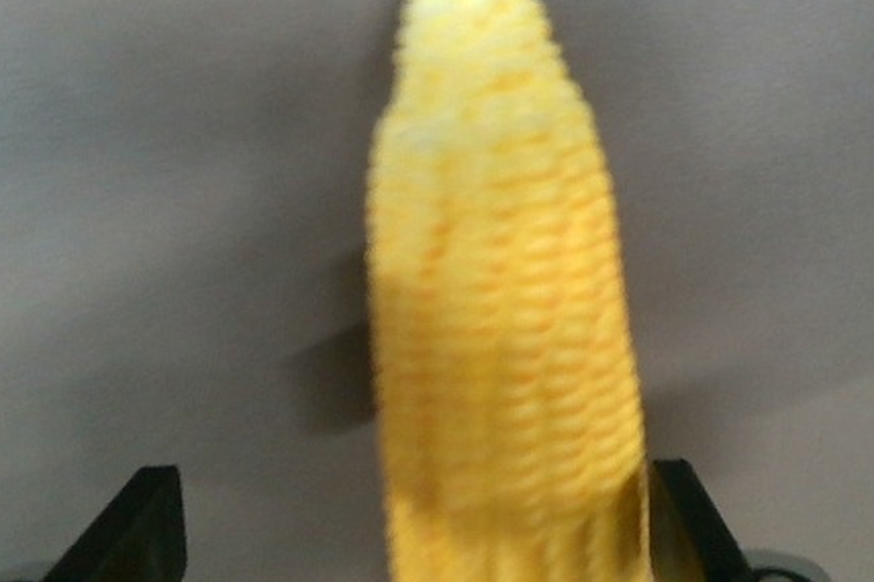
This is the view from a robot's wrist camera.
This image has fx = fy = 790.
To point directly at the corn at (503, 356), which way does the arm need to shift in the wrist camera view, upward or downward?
up

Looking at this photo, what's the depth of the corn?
5 in

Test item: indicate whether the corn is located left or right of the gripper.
right

